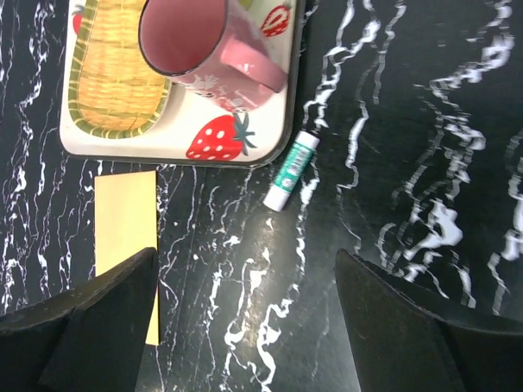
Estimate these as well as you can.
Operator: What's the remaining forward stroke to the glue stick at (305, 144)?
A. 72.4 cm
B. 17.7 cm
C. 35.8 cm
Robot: B
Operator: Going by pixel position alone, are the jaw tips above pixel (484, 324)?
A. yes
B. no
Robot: A
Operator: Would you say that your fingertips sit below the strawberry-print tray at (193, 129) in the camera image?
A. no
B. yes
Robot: B
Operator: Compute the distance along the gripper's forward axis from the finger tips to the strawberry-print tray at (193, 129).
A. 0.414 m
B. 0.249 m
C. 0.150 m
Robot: B
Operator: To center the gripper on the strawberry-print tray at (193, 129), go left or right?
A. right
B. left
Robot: B
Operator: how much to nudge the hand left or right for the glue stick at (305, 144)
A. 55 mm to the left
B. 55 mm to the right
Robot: B
